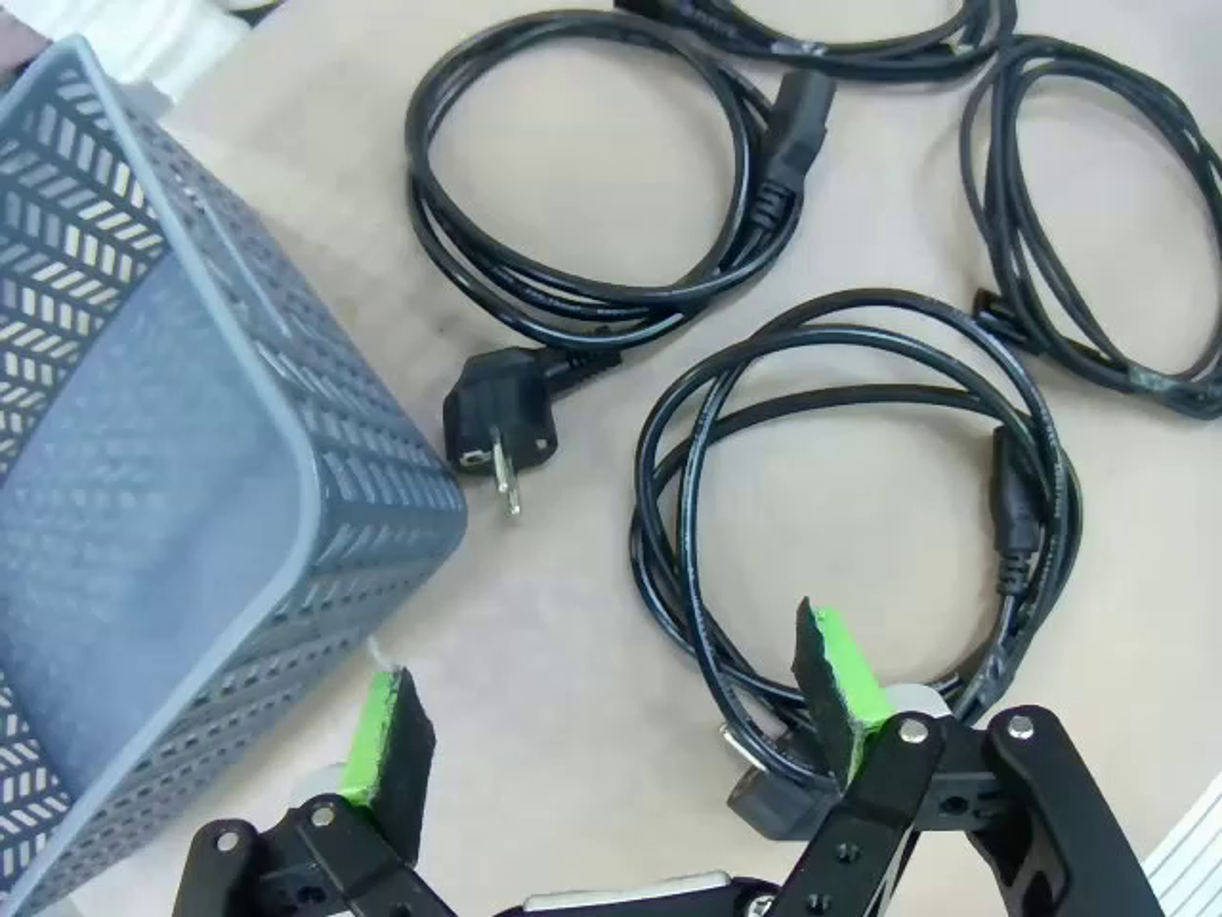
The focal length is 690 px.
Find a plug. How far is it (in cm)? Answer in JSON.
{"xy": [499, 419], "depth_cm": 22.1}
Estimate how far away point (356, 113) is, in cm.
26.8
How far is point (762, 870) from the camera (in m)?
0.228
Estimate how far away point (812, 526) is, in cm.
23.6
